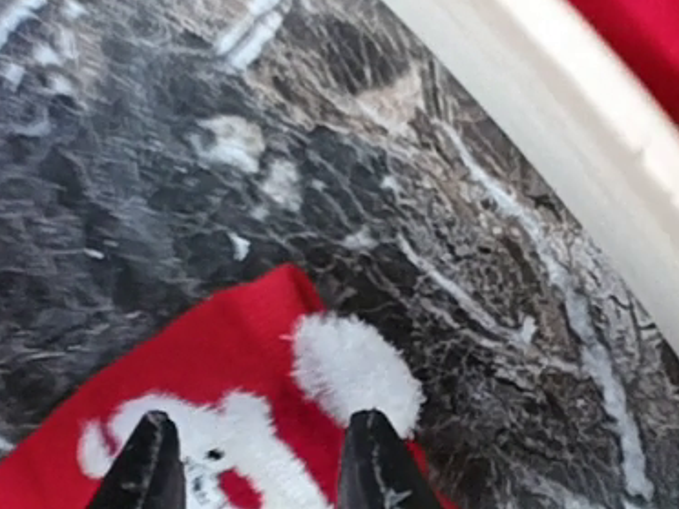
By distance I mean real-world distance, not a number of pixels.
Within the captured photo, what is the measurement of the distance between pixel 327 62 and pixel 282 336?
5.9cm

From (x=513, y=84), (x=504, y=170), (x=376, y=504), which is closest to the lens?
(x=376, y=504)

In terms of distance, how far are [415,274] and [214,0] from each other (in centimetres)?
7.6

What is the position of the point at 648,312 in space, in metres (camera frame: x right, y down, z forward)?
(0.064, 0.012, 0.119)

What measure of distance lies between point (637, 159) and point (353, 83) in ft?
0.234

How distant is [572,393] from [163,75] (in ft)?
0.373

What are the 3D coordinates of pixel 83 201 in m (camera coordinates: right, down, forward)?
(-0.060, -0.012, 0.137)

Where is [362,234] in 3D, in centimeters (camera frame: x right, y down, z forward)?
(0.5, -0.4, 12.9)

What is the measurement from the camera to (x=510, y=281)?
126 mm

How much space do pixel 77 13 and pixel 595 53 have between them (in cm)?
12.3

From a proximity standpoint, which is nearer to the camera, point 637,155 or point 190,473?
point 637,155

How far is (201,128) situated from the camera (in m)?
0.134

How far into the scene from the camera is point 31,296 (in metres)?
0.140

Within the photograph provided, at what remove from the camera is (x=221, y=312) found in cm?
13.0

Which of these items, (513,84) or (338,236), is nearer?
(513,84)

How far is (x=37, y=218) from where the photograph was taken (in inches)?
5.48

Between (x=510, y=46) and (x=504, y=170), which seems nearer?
(x=510, y=46)

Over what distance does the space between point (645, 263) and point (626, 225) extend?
0.41 inches

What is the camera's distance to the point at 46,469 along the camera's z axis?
13.5cm

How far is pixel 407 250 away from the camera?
0.128 meters

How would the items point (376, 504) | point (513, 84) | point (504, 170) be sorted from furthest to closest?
point (504, 170)
point (513, 84)
point (376, 504)

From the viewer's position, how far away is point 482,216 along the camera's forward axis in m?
0.126

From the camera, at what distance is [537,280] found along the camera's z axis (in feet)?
0.410
